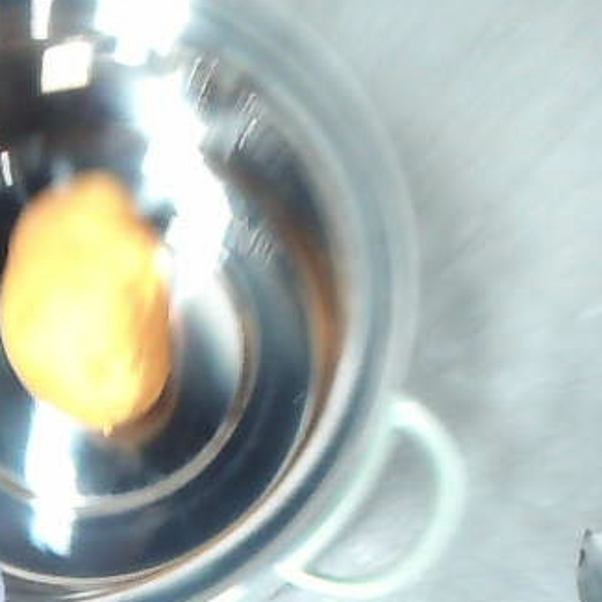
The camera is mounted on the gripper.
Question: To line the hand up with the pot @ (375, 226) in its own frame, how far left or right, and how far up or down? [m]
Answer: right by 0.028 m / up by 0.022 m

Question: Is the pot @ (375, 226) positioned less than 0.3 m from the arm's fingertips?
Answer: yes

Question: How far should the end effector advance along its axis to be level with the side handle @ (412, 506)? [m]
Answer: 0.230 m

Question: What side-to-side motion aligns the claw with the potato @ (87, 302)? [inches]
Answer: left by 2.9 in

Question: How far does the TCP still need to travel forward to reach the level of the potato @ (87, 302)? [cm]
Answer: 17.4 cm

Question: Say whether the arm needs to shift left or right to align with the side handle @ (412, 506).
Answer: right

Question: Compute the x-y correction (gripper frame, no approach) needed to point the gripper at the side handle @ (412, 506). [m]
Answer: right by 0.057 m / down by 0.120 m

